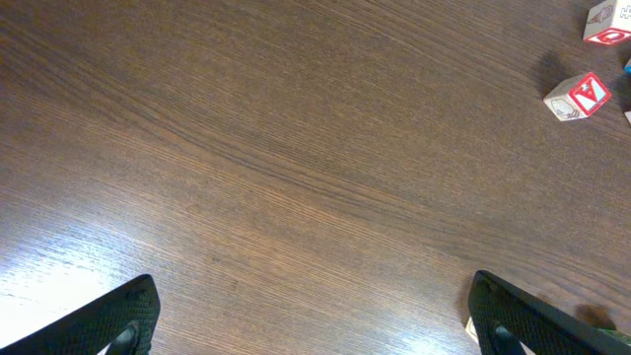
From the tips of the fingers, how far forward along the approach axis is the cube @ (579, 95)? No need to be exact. 22cm
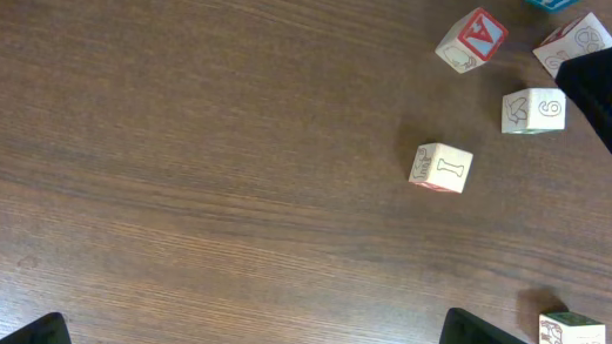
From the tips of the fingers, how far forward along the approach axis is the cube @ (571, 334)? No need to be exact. 15cm
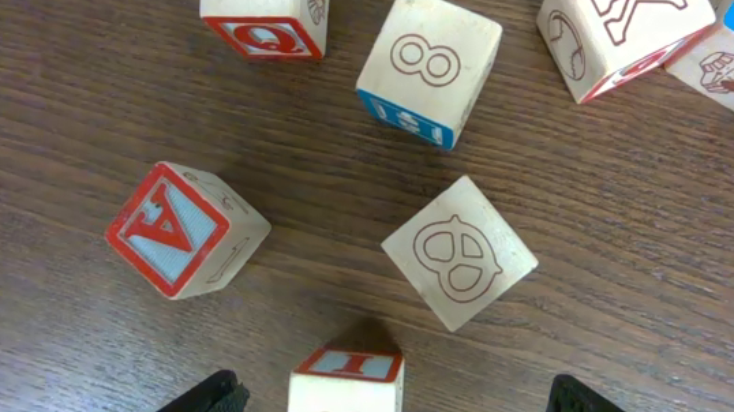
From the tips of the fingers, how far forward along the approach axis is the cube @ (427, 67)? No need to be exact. 6cm
